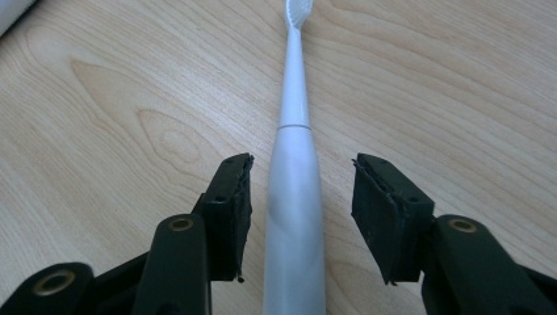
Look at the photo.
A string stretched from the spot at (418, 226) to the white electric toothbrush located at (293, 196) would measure forty-three millimetres.
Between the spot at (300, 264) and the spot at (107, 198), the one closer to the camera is the spot at (300, 264).
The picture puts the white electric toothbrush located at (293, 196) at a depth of one hundred two millimetres.
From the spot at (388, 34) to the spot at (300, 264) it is one hundred thirty-four millimetres.
